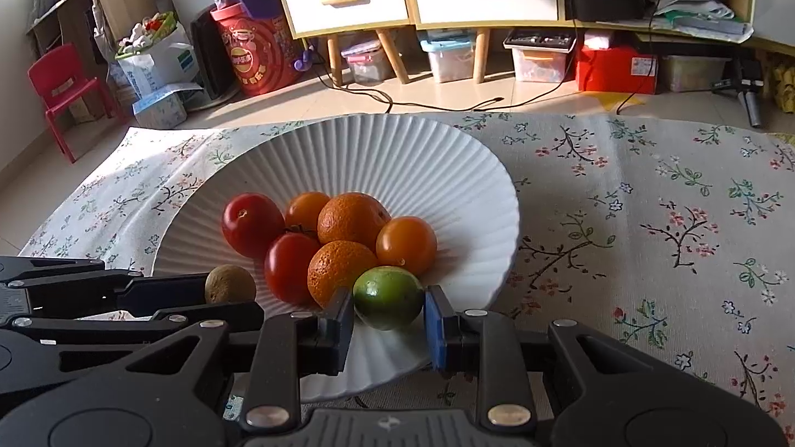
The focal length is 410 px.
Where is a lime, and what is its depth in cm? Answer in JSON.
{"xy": [389, 297], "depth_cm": 13.6}
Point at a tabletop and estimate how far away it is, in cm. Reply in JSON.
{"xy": [665, 212], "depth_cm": 20.6}
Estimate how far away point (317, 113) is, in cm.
113.1
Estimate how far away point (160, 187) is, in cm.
35.8
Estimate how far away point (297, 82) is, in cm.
133.9
